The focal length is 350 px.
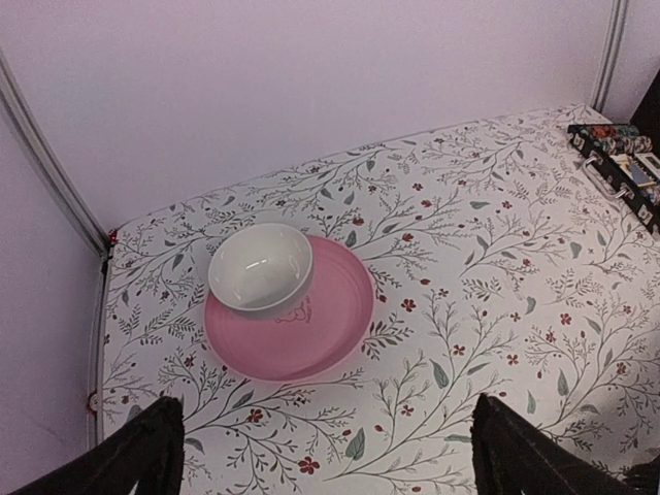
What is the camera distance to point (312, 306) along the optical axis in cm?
40.1

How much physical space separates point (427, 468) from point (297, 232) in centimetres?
28.0

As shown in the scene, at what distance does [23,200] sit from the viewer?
14.35 inches

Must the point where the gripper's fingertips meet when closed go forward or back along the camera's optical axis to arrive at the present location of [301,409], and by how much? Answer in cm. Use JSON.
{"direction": "forward", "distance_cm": 23.3}

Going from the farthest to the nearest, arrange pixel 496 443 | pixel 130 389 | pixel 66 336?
pixel 66 336, pixel 130 389, pixel 496 443

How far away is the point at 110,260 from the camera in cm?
51.2

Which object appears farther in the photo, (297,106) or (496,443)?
(297,106)

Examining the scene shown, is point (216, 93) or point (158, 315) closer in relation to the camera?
point (158, 315)

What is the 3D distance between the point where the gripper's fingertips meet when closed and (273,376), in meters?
0.270

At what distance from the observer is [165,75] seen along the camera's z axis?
16.56 inches

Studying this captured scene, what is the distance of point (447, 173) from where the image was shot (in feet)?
1.777

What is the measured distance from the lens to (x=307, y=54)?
1.534 ft

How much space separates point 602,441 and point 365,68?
1.946ft

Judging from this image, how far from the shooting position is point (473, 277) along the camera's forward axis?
405mm

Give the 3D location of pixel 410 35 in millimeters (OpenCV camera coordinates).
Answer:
(135, -332, 486)

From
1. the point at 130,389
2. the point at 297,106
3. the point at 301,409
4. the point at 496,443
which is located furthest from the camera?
the point at 297,106

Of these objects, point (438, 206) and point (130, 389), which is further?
point (438, 206)

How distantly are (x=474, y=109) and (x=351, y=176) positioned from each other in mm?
310

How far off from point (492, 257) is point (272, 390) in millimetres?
313

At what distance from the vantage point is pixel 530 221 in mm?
454

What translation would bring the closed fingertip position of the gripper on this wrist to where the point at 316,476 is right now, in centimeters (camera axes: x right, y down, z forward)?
(-1.0, 16.6, 18.5)

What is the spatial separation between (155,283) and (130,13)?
1.226ft

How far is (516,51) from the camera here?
54.9 centimetres

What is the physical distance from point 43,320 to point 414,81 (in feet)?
2.221

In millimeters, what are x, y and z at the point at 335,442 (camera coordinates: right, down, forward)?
(9, 191, 299)

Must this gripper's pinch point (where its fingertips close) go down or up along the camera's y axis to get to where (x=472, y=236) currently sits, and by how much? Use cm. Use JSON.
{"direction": "up", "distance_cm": 6.0}

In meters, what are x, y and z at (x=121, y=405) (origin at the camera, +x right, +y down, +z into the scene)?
(-0.243, 0.193, 0.338)
